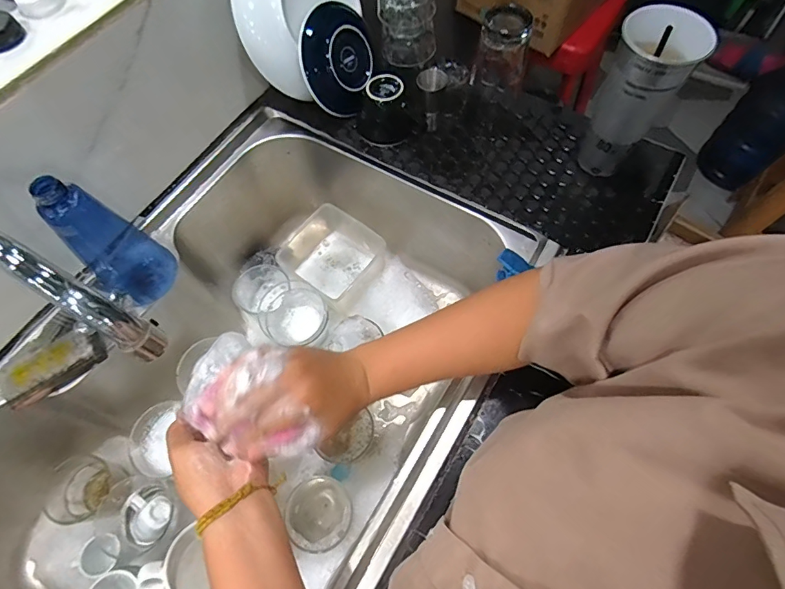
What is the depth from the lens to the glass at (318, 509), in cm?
58.9
